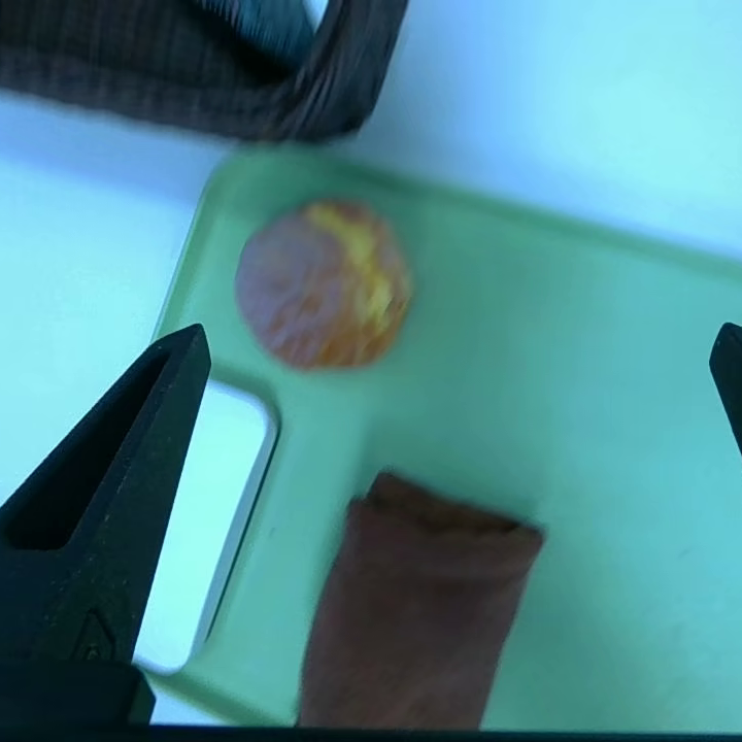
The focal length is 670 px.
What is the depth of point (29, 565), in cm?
7.4
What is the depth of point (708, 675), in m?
0.27
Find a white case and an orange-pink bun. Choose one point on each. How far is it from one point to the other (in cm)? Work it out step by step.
White case: pixel (205, 515), depth ≈ 30.7 cm
Orange-pink bun: pixel (324, 283), depth ≈ 27.4 cm
Difference in the image plane ≈ 11.7 cm
Depth difference = 30.7 − 27.4 = 3.3 cm
Total distance = √(difference in the image plane² + depth difference²) = √(11.7² + 3.3²) = 12.2 cm
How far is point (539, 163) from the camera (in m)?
0.32
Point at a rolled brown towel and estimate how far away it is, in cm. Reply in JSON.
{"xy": [414, 609], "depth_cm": 24.1}
